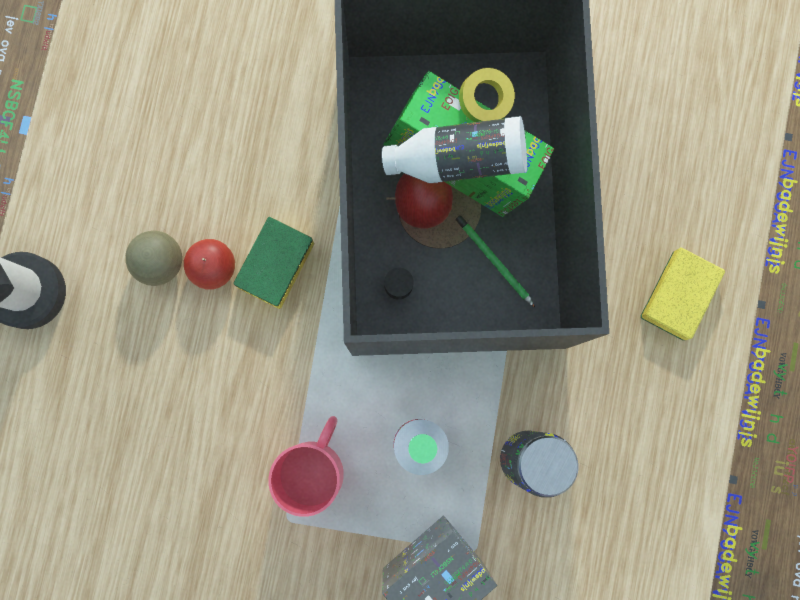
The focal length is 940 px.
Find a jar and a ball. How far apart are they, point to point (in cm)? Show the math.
Jar: at (539, 463), depth ~ 97.3 cm
Ball: at (153, 258), depth ~ 107.7 cm
Gap in the image plane ~ 48.0 cm
Depth gap = 107.7 - 97.3 = 10.4 cm
Total distance = sqrt(gap in the image plane**2 + depth gap**2) = sqrt(48.0**2 + 10.4**2) = 49.1 cm
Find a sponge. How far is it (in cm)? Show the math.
Pixel: (682, 294)
Edges: (664, 330), (700, 258)
Size in the image = sqrt((700 - 664)**2 + (330 - 258)**2) = 80 px
True size ~ 9.8 cm
Distance from the camera = focal length * true size / size in the image = 940 * 9.8 / 80 = 115.2 cm
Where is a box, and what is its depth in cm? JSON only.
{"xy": [437, 568], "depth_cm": 95.0}
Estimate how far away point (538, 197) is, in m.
1.154
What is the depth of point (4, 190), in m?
2.001
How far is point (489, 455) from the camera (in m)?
1.120
